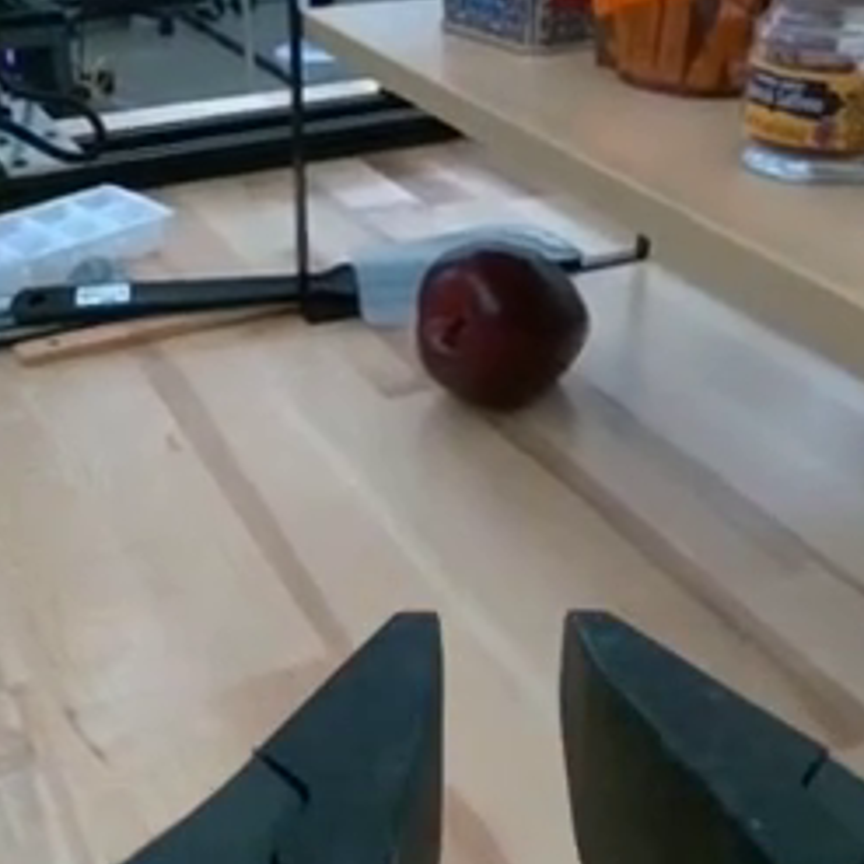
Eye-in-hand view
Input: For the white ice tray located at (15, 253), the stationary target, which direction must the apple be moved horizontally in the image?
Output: Left.
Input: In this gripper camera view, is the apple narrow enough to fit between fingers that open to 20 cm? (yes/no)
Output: Yes.
